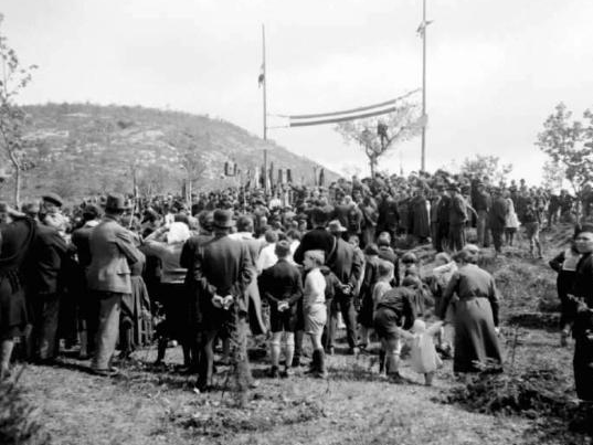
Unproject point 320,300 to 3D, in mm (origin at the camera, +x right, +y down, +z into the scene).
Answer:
(317, 1024, 8102)

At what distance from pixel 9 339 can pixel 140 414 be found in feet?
5.19

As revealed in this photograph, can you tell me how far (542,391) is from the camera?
6495mm

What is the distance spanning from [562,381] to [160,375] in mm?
4609

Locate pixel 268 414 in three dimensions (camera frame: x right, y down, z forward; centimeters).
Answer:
(-27, 188, 606)

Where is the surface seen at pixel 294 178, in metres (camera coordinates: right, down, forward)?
(-0.25, -4.98, 70.15)

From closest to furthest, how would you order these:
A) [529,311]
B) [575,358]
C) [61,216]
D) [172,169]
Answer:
[575,358], [61,216], [529,311], [172,169]

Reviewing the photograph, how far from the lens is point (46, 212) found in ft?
26.4

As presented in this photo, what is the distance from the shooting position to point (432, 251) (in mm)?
18382

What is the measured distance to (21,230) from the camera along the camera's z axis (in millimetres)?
6857

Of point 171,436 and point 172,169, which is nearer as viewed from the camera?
point 171,436

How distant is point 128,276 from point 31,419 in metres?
2.10

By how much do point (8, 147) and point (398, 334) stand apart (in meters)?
10.4

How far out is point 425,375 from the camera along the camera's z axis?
7929 millimetres

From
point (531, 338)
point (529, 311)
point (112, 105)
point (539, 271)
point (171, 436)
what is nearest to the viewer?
point (171, 436)

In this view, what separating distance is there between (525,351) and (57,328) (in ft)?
24.1

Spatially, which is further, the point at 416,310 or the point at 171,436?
the point at 416,310

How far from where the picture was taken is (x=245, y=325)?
7086 mm

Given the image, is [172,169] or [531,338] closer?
[531,338]

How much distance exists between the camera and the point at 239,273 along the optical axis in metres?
6.84

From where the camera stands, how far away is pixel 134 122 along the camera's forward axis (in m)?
71.1

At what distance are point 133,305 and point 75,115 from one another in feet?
226

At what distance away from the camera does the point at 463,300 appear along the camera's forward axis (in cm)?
755
